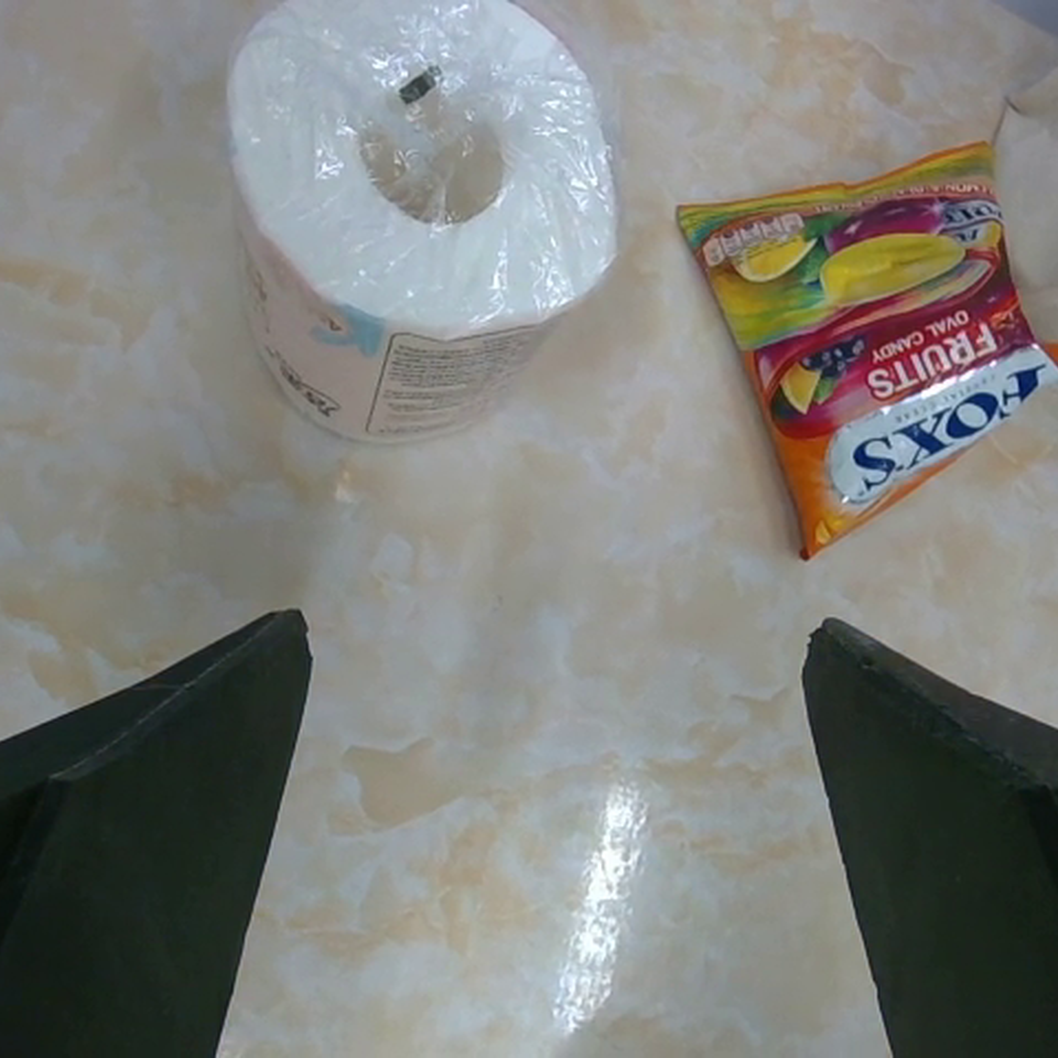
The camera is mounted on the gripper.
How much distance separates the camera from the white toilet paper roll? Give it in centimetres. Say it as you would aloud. twenty-two centimetres
